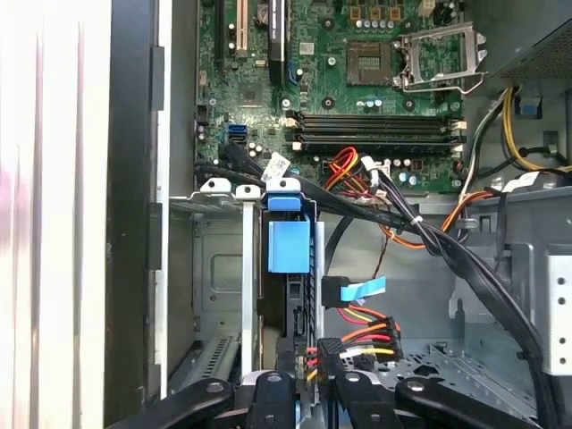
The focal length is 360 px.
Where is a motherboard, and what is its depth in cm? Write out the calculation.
Location: (298, 79)
Edge pixels: (197, 96), (461, 96)
Span in pixels = 461 - 197 = 264 px
Physical span: about 24.3 cm
Depth = focal length * physical span / span in pixels = 360 * 24.3 / 264 = 33.1 cm
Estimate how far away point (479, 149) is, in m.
0.325
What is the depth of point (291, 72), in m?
0.315
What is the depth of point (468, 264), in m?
0.231
